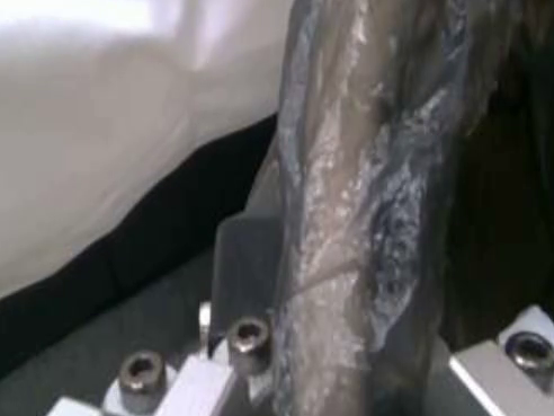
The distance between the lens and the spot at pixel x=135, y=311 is 42.2 cm.
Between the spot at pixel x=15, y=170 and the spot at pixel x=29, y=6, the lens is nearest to the spot at pixel x=29, y=6.
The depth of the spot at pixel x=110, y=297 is 41.0 cm.
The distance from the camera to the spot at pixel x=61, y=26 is 19.0 cm.
